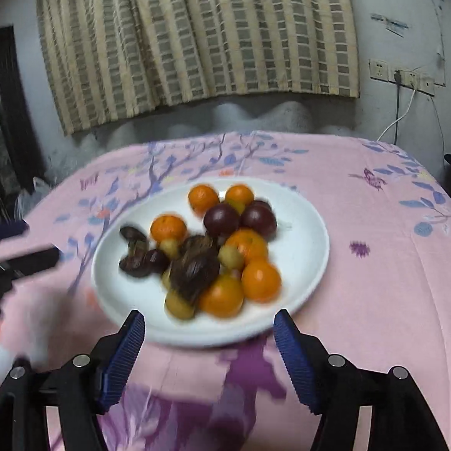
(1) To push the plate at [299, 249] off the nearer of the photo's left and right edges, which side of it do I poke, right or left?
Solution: left
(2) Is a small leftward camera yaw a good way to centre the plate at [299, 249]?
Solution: no
